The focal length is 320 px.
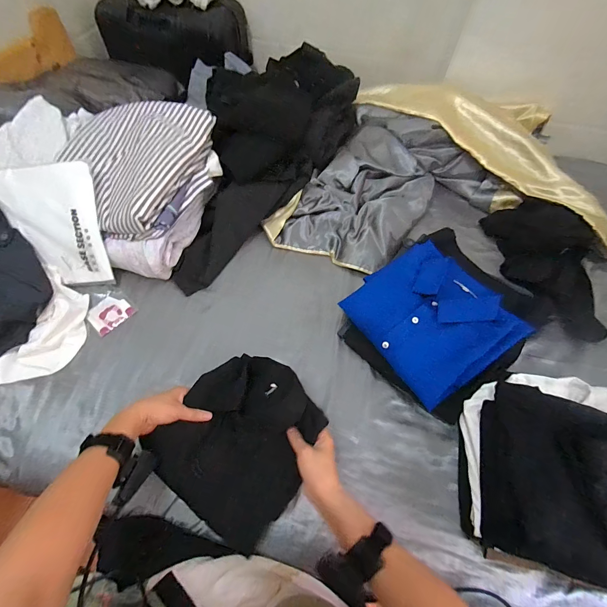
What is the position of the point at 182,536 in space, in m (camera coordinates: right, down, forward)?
(-0.194, 0.372, 0.510)

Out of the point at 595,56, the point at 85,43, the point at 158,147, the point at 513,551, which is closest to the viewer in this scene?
the point at 513,551

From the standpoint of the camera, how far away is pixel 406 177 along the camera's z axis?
89.5 centimetres

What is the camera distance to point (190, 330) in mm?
676

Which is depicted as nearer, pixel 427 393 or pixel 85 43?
pixel 427 393

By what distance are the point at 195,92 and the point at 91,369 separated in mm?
858

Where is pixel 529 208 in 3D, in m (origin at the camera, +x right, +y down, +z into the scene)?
(0.600, -0.252, 0.847)

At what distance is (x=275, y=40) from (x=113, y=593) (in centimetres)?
179.0

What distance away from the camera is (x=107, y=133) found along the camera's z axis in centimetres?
73.3

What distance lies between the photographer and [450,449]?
56.8cm

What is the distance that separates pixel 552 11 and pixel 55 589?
5.656 feet

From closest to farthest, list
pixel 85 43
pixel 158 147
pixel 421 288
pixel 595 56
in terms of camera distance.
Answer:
1. pixel 421 288
2. pixel 158 147
3. pixel 595 56
4. pixel 85 43

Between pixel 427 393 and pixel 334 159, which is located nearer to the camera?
pixel 427 393

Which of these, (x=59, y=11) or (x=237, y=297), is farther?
(x=59, y=11)

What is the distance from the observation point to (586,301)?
28.08 inches

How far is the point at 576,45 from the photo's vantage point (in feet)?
3.406

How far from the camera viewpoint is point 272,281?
758mm

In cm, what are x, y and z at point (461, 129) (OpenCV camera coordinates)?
(42.1, -46.6, 85.1)

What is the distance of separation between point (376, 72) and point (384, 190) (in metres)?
0.774

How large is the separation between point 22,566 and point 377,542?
0.378 metres

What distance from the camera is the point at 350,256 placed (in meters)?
0.776

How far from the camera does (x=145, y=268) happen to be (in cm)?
70.0

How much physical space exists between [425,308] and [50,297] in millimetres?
772
